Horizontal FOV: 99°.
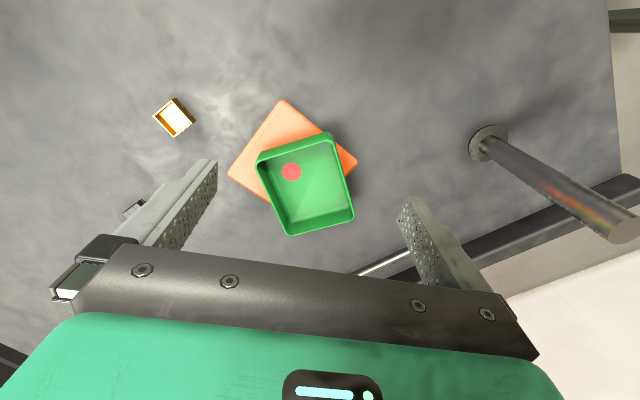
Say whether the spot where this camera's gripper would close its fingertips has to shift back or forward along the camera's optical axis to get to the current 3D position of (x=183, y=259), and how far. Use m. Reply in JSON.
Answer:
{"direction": "back", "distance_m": 0.093}

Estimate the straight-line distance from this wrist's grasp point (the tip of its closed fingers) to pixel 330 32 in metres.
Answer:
0.224

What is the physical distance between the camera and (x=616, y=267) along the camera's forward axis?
5.044 feet

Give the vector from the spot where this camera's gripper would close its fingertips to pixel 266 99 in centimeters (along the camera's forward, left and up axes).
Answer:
(16.9, 6.1, 11.8)

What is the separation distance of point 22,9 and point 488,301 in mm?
470

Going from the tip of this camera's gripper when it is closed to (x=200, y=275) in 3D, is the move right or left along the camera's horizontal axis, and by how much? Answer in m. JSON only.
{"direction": "left", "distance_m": 0.026}

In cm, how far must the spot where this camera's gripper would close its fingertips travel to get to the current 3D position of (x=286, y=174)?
20.7

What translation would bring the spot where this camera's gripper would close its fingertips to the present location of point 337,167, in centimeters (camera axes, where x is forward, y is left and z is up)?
(19.9, -2.7, 3.9)

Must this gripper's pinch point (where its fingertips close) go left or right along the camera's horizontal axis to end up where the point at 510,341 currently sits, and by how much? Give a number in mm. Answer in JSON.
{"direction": "right", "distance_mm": 53}

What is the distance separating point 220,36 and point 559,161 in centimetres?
46.6

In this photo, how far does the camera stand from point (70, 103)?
33.3 cm

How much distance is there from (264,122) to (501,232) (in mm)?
391

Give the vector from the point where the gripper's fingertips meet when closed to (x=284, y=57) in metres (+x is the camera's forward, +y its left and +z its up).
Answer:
(0.146, 0.036, 0.157)

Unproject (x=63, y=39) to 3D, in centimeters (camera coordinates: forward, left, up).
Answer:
(29.9, 27.8, 17.4)

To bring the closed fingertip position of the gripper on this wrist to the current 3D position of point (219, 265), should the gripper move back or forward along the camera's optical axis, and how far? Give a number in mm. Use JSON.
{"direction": "back", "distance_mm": 92}

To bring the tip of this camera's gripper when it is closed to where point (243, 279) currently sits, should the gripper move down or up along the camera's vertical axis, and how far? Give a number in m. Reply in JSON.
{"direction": "down", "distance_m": 0.025}

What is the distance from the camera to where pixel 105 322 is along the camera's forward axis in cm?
5.4

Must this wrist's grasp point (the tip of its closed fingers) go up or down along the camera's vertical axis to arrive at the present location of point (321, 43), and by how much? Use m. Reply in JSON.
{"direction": "up", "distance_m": 0.169}

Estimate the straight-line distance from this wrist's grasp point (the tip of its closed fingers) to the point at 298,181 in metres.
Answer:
0.212

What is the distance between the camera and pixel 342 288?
7.5cm
